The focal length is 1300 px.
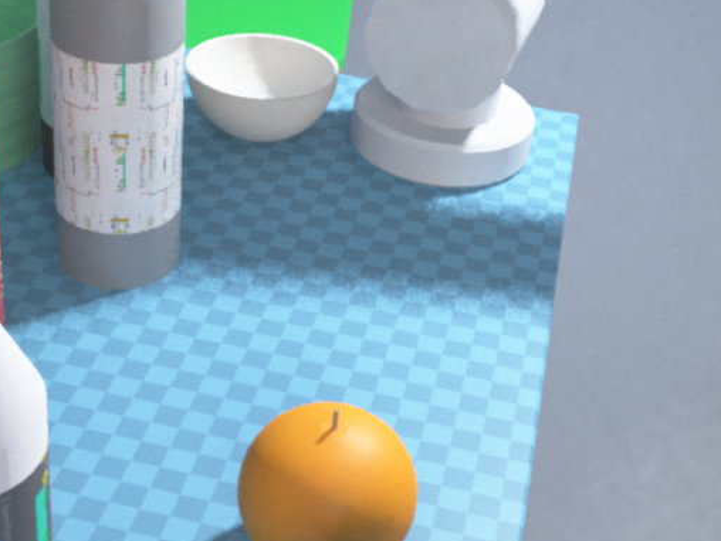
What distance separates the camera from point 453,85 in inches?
35.00

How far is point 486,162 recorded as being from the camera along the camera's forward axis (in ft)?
3.013

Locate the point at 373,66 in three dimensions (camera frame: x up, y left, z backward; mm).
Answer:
(142, -9, -900)

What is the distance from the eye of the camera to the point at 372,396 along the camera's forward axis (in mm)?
726

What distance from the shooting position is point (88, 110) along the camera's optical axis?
720 mm

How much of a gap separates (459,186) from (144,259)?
0.252m

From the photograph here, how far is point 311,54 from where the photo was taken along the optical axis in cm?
98.7

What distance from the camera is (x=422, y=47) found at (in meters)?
0.882

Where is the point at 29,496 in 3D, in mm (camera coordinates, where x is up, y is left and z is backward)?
(-84, 123, -479)

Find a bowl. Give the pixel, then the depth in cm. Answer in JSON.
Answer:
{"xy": [261, 77], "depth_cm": 100.3}

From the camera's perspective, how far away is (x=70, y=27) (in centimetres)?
69.7

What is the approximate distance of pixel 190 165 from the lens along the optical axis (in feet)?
3.016
